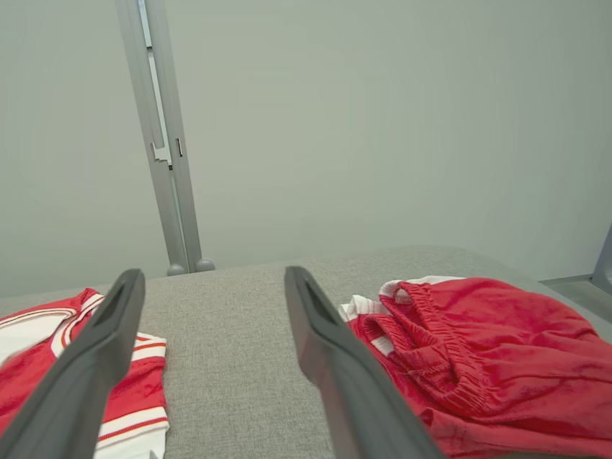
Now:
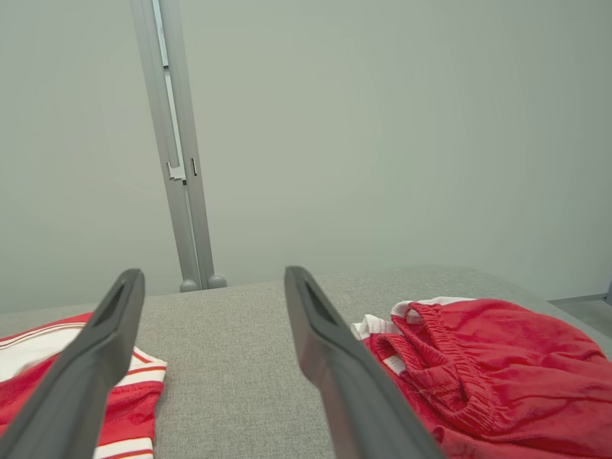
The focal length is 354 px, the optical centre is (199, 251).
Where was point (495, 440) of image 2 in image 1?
[486, 422]
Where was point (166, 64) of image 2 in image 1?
[149, 44]
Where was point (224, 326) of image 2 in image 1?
[209, 309]
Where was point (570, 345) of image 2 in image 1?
[562, 323]
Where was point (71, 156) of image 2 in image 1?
[51, 136]
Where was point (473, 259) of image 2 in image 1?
[462, 241]
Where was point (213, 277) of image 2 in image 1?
[201, 261]
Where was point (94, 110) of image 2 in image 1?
[74, 88]
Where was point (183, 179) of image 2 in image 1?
[169, 164]
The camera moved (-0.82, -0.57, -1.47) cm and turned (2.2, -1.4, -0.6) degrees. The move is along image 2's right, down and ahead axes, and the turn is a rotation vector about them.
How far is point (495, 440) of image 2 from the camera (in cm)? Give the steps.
Match in image 1: (486, 422)
Lens distortion: too large to triangulate
Depth by eye ~ 20.6 cm
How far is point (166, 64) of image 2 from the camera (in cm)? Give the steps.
Match in image 1: (149, 44)
Lens distortion: small
With the camera's turn undone = (149, 44) rotated by (-2.2, 1.4, 0.6) degrees = (161, 62)
Shift in x = 161 - 166 = -5 px, too small to triangulate
Depth by eye ~ 64.2 cm
